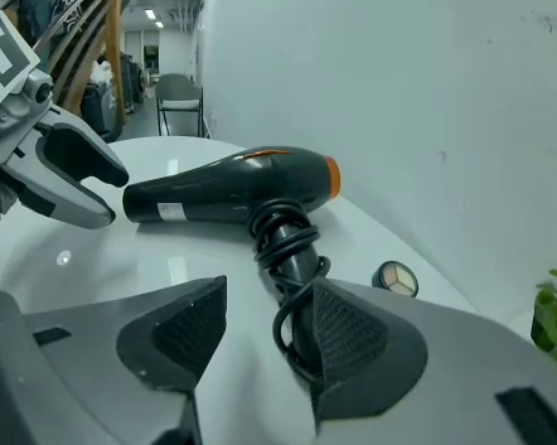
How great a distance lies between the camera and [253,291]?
0.191 metres

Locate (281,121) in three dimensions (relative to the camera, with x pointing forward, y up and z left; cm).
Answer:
(51.1, 29.7, -1.1)

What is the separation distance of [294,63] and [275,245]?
1.589 feet

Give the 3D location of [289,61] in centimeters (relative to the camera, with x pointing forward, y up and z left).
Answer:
(40.1, 43.2, -3.3)

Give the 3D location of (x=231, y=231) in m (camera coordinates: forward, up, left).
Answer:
(0.239, -0.012, 0.060)

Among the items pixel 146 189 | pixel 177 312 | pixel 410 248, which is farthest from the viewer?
pixel 410 248

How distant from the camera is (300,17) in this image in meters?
0.304

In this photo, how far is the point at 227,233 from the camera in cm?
23.6

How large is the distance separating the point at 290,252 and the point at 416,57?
0.290 metres

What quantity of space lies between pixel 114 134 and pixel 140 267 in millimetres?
2788

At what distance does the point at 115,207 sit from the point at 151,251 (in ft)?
0.350

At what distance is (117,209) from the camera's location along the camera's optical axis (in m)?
0.223

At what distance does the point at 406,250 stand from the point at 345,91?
0.943 feet

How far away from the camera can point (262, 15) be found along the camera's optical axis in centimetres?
44.8

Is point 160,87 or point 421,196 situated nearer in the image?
point 421,196

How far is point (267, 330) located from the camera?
0.166 metres

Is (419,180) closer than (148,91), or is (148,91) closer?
(419,180)

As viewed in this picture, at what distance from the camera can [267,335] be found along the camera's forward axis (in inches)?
6.41

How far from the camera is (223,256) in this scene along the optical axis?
0.702 ft

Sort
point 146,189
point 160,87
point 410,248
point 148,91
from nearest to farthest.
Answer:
point 146,189 → point 410,248 → point 160,87 → point 148,91

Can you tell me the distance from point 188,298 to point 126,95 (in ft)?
13.500

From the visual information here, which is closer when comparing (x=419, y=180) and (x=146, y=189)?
(x=146, y=189)

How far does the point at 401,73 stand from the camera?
188 mm
